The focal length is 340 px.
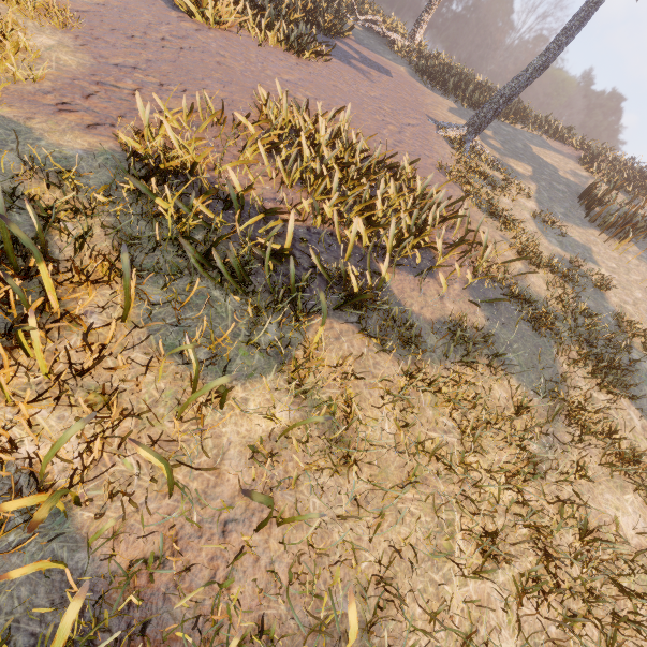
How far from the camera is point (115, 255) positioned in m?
4.18

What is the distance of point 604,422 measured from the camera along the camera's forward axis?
5.93 meters

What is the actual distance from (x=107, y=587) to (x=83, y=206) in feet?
13.5

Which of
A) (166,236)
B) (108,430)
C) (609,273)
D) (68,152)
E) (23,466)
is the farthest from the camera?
(609,273)

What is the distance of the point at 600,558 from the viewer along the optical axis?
407 centimetres

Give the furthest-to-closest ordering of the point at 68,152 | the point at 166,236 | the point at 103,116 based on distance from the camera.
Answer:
the point at 103,116, the point at 68,152, the point at 166,236

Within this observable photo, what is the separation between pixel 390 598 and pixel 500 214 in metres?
10.6

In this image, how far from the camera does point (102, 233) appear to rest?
4.32 metres

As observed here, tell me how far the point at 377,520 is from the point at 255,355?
2213 millimetres

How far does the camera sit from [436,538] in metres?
3.68

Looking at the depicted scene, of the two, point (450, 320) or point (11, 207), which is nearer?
point (11, 207)

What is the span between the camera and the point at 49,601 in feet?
7.57

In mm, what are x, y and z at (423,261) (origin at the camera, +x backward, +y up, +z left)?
(-7297, 1334, -2129)

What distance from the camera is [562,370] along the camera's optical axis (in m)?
6.72

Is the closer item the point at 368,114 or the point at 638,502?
the point at 638,502

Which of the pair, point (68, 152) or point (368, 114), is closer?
point (68, 152)

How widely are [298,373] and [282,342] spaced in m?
0.53

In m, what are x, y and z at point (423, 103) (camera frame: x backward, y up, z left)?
(-17.06, 11.06, -5.01)

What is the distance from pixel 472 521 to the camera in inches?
155

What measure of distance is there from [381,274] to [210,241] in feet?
9.52

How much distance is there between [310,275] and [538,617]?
469 centimetres

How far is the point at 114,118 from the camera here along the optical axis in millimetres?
6089

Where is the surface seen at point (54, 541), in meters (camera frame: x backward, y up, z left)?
(-2.49, -1.56, 1.93)
